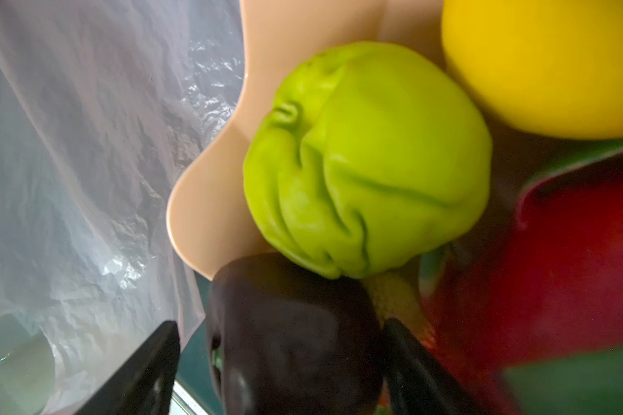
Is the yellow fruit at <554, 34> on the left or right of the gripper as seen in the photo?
right
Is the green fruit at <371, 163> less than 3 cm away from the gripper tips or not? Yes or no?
no
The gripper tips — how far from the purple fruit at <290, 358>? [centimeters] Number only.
2.4
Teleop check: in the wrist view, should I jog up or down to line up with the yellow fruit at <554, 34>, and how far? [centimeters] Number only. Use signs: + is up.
+8.7
